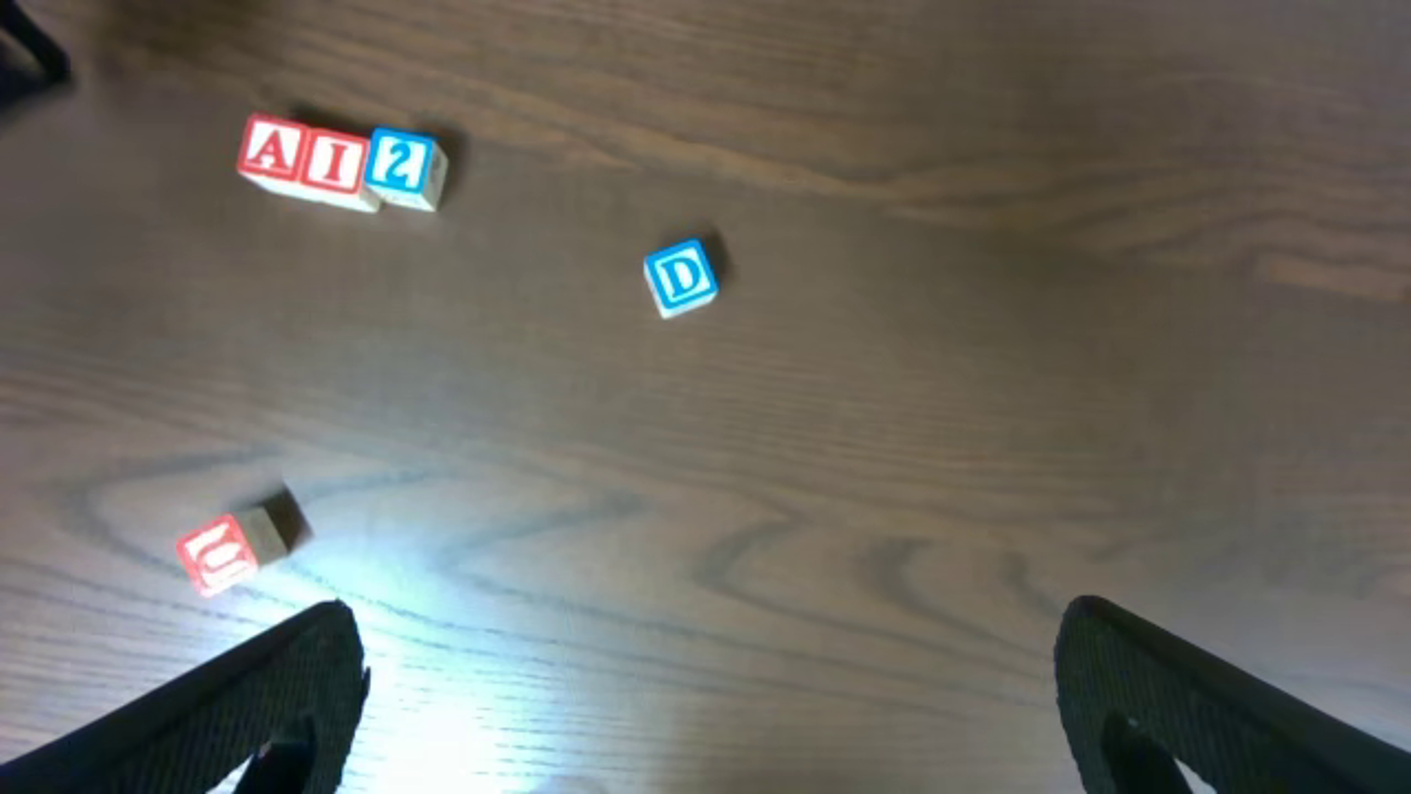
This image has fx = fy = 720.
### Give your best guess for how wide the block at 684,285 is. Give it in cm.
It's about 3.3cm across.

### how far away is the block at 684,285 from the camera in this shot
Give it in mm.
365mm from the camera.

